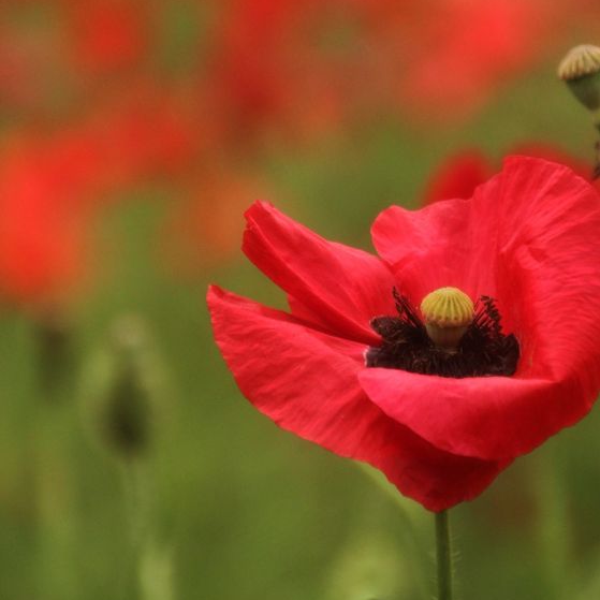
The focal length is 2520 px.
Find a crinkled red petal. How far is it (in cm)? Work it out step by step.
Pixel: (532, 297)
Edge pixels: (477, 454), (550, 164)
Size in the image = √((550 - 477)² + (454 - 164)²) = 299 px
Actual size ≈ 5.4 cm
Distance = focal length · actual size / size in the image = 2520 · 5.4 / 299 = 45.5 cm
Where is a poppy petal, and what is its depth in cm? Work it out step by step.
Pixel: (333, 401)
Edge pixels: (208, 305), (468, 498)
Size in the image = √((468 - 208)² + (498 - 305)²) = 324 px
Actual size ≈ 5.7 cm
Distance = focal length · actual size / size in the image = 2520 · 5.7 / 324 = 44.3 cm
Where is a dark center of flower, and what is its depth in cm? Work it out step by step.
Pixel: (444, 337)
Edge pixels: (374, 330), (516, 340)
Size in the image = √((516 - 374)² + (340 - 330)²) = 142 px
Actual size ≈ 2.8 cm
Distance = focal length · actual size / size in the image = 2520 · 2.8 / 142 = 49.7 cm
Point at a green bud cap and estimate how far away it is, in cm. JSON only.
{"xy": [589, 74], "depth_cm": 43.6}
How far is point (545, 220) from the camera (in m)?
0.459
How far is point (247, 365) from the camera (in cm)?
44.7
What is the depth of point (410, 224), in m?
0.498
